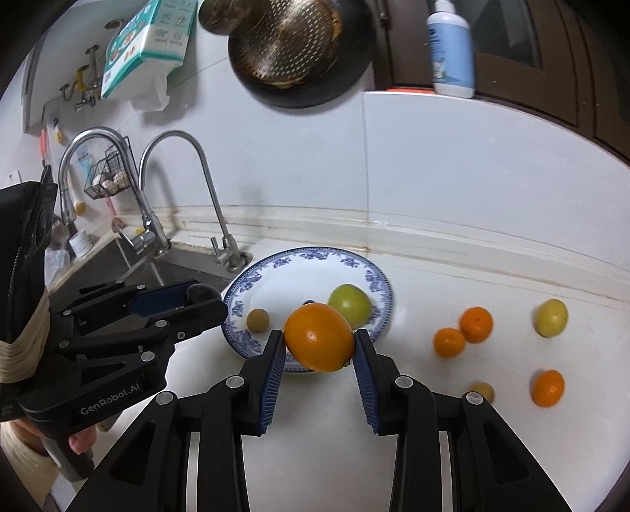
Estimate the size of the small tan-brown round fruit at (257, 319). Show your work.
Real size ≈ 2.9 cm
Endpoints: (257, 308), (257, 333)
Size in pixels = 333 − 308 = 25 px
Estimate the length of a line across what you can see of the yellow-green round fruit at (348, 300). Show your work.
Real size ≈ 5.2 cm
Endpoints: (336, 287), (369, 322)
Size in pixels = √((369 − 336)² + (322 − 287)²) = 48 px
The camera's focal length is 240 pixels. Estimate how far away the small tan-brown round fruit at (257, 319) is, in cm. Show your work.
Distance = focal length × real size / size in pixels = 240 × 2.9 / 25 = 27.8 cm
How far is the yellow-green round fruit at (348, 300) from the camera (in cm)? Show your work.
Distance = focal length × real size / size in pixels = 240 × 5.2 / 48 = 26.0 cm
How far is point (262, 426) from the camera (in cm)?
6.4
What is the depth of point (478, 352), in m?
0.216
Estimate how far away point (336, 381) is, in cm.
22.1
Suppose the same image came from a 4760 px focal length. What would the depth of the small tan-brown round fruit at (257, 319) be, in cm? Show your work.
Distance = focal length × real size / size in pixels = 4760 × 2.9 / 25 = 552.2 cm
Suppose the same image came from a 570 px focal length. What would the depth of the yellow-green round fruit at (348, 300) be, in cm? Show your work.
Distance = focal length × real size / size in pixels = 570 × 5.2 / 48 = 61.8 cm
